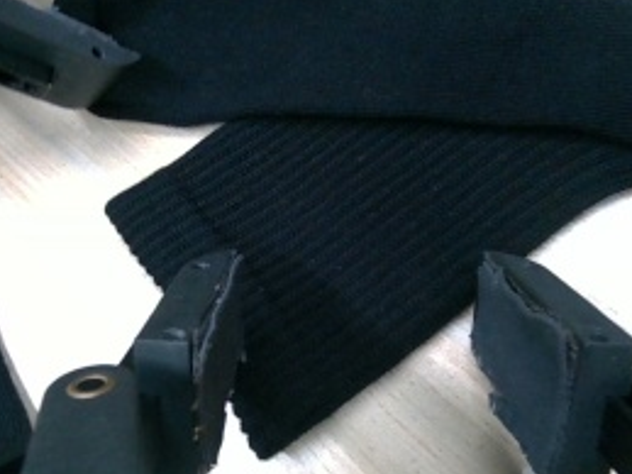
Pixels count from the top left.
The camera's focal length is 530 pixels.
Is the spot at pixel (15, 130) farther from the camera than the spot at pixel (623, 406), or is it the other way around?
The spot at pixel (15, 130)
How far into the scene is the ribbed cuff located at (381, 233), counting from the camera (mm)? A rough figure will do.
Approx. 103 millimeters
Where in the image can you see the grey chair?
Grey chair not found
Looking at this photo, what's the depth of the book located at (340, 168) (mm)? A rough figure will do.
No book in this image
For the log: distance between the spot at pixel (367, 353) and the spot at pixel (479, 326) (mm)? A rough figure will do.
Approx. 29 millimeters
